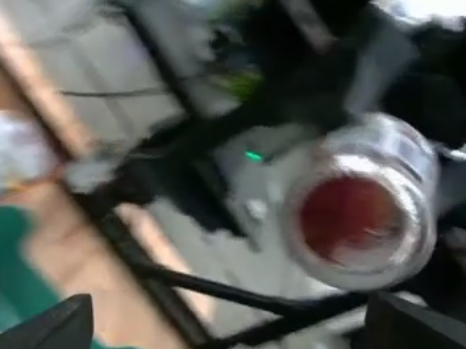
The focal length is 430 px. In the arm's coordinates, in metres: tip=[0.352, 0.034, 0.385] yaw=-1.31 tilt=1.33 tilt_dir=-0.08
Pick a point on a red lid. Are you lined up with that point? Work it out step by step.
Red lid: at (361, 212)
Spot straight below the gripper: left of the picture
Gap right in the picture: about 0.010 m
Gap up in the picture: about 0.022 m
Picture right, in the arm's axes = (cos(yaw), sin(yaw)) = (cos(-1.31), sin(-1.31)) = (0.258, -0.966)
Picture up, in the arm's axes = (-sin(yaw), cos(yaw)) = (0.966, 0.258)
Move = gap right * picture right + gap up * picture up = 0.010 * (0.258, -0.966) + 0.022 * (0.966, 0.258) = (0.024, -0.004) m
Target = tip + move = (0.352, 0.034) + (0.024, -0.004) = (0.376, 0.030) m
Length of the move = sqrt(0.024^2 + (-0.004)^2) = 0.024 m
Lined up (within 0.02 m)? 0.024 >= 0.02, so no
